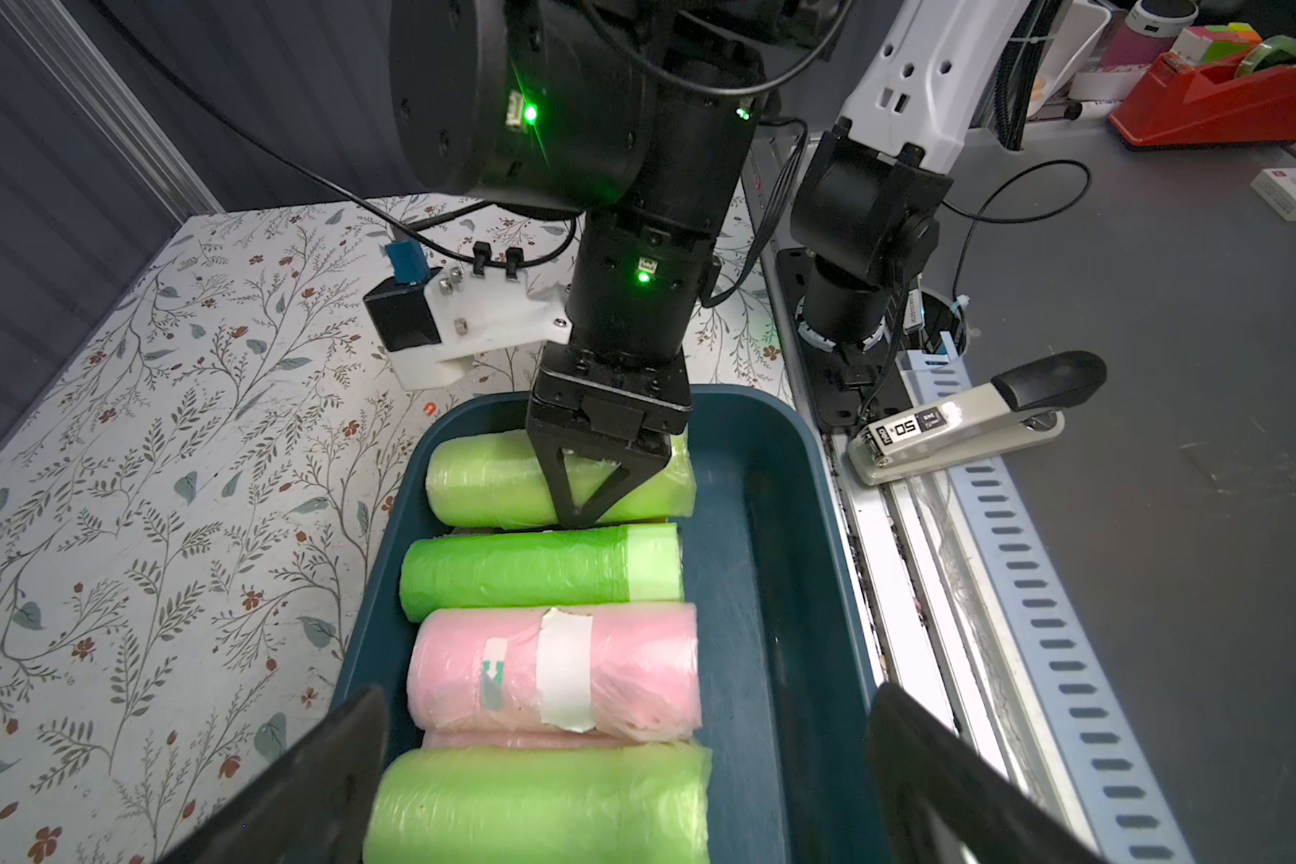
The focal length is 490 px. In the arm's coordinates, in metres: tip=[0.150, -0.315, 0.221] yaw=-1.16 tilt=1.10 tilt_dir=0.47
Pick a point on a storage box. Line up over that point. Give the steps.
Storage box: at (771, 600)
Where the gripper would land: (659, 761)
Offset right in the picture ~ 0.067 m
Offset up in the picture ~ 0.083 m
Picture right, in the arm's axes = (cos(yaw), sin(yaw)) = (cos(-1.16), sin(-1.16)) = (0.399, -0.917)
Picture up, in the arm's axes = (-sin(yaw), cos(yaw)) = (0.917, 0.399)
Move = offset right * picture right + offset up * picture up = 0.067 * (0.399, -0.917) + 0.083 * (0.917, 0.399) = (0.103, -0.028) m
Target = tip + move = (0.150, -0.315) + (0.103, -0.028) = (0.253, -0.343) m
Length of the move = sqrt(0.103**2 + (-0.028)**2) = 0.107 m
Lined up already (within 0.02 m)? 0.107 >= 0.02, so no
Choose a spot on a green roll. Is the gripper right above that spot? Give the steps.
Green roll: at (537, 812)
Where the gripper would land: (659, 761)
Offset right in the picture ~ -0.048 m
Offset up in the picture ~ -0.015 m
Picture right, in the arm's axes = (cos(yaw), sin(yaw)) = (cos(-1.16), sin(-1.16)) = (0.399, -0.917)
Picture up, in the arm's axes = (-sin(yaw), cos(yaw)) = (0.917, 0.399)
Move = offset right * picture right + offset up * picture up = -0.048 * (0.399, -0.917) + (-0.015) * (0.917, 0.399) = (-0.033, 0.038) m
Target = tip + move = (0.150, -0.315) + (-0.033, 0.038) = (0.117, -0.277) m
Length of the move = sqrt((-0.033)**2 + 0.038**2) = 0.050 m
Lined up (within 0.02 m)? 0.050 >= 0.02, so no
